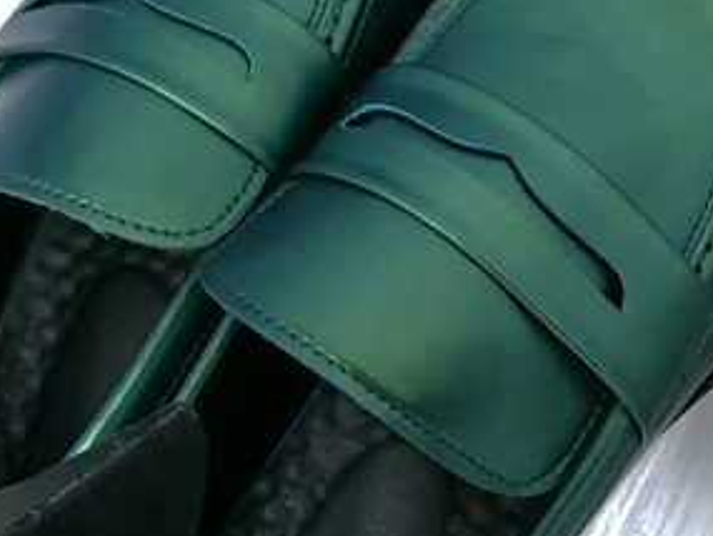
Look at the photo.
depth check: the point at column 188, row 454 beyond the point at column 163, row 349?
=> no
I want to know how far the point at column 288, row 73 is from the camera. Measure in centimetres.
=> 20.6 cm
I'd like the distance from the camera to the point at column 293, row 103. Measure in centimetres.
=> 20.6 cm
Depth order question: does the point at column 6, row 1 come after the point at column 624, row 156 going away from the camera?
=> yes
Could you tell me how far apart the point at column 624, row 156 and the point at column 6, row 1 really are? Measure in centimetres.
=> 22.0 cm
